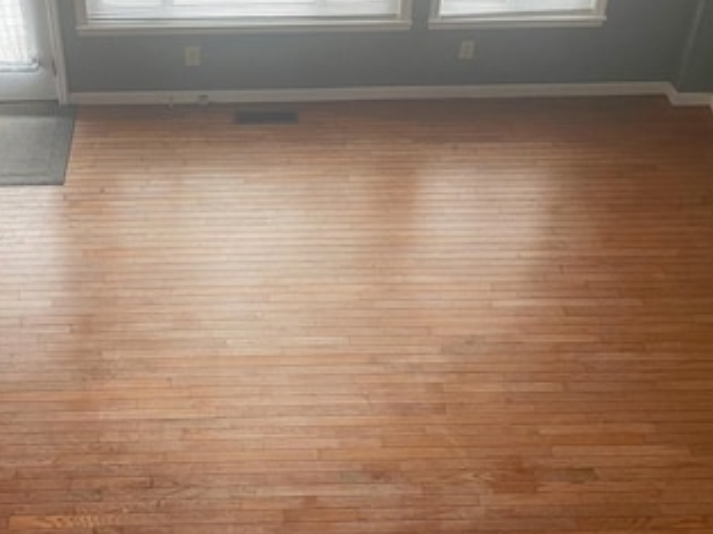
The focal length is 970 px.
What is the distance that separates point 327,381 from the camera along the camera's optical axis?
4287 millimetres

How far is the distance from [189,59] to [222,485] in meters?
2.83

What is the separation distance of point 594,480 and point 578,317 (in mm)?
912

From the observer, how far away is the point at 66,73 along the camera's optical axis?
222 inches

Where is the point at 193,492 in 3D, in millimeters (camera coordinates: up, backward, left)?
(-860, -3808, 633)

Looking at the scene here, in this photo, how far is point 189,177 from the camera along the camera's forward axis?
5316 millimetres

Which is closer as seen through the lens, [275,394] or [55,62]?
[275,394]

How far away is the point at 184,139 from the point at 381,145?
115cm

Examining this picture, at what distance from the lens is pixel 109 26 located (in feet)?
18.0

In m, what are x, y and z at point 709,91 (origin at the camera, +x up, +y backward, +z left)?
(1.08, -6.15, -2.12)

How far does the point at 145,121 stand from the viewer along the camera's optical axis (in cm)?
570

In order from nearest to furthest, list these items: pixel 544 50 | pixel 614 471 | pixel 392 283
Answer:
pixel 614 471 < pixel 392 283 < pixel 544 50

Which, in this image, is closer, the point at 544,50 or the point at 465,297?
the point at 465,297

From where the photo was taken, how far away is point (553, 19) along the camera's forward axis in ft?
19.1

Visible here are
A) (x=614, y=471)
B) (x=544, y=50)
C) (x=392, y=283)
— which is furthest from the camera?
(x=544, y=50)

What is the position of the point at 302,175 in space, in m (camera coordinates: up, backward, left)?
(0.51, -5.40, 0.30)

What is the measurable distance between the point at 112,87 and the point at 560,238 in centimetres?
275

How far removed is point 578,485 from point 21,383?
231cm

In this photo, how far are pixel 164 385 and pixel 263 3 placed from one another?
2495 mm

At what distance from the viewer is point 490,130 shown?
19.2 ft

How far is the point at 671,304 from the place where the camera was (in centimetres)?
483

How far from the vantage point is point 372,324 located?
4569 mm
